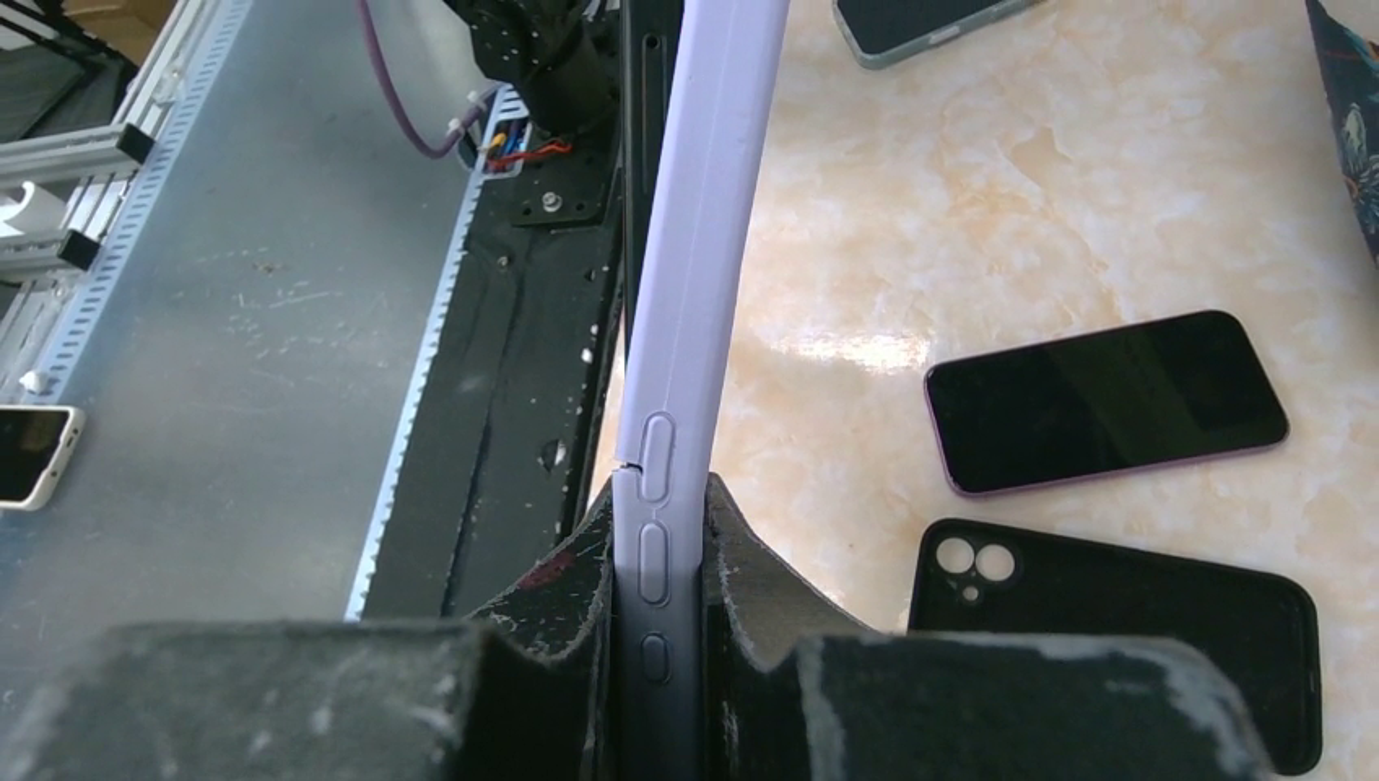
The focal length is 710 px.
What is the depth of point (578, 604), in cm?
8.2
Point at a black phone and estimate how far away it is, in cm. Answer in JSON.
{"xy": [1106, 399], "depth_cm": 33.2}
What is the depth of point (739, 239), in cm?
8.3
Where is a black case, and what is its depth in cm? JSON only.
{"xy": [1139, 594], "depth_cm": 30.0}
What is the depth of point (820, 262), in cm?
41.6
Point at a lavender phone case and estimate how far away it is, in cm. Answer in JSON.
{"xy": [690, 244], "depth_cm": 8.3}
